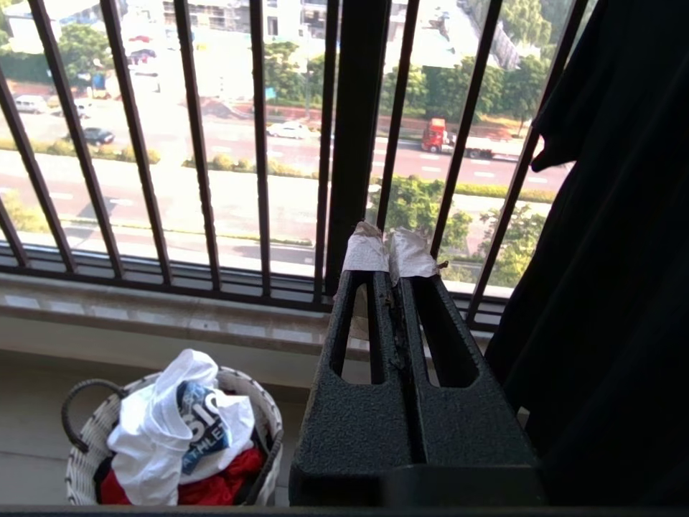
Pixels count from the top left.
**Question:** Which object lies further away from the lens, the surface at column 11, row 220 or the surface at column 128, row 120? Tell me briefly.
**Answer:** Farther: the surface at column 11, row 220

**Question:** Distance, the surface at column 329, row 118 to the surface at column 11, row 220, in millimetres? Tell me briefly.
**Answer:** Roughly 841 millimetres in a straight line.

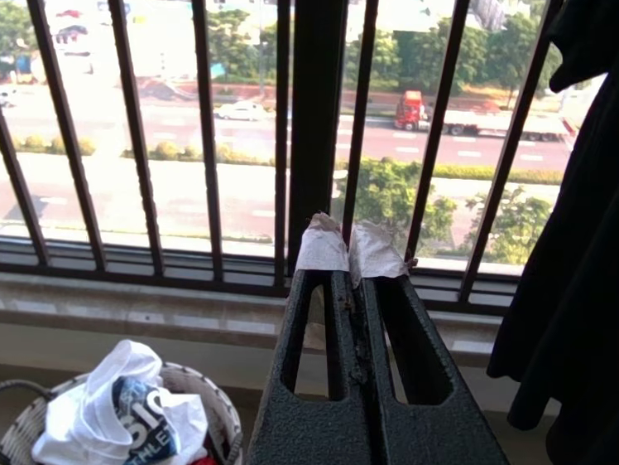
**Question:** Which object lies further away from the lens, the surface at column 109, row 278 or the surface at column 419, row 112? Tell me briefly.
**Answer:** Farther: the surface at column 109, row 278

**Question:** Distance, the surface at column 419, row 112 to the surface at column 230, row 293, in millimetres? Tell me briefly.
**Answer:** Roughly 544 millimetres in a straight line.

